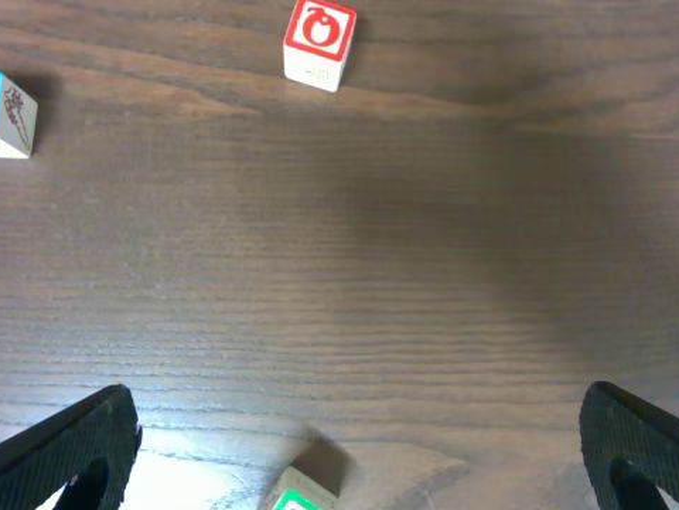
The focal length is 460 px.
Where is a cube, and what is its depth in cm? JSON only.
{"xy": [320, 29], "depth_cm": 22.1}
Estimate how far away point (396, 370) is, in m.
0.232
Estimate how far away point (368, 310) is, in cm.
23.4
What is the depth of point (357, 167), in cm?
24.5
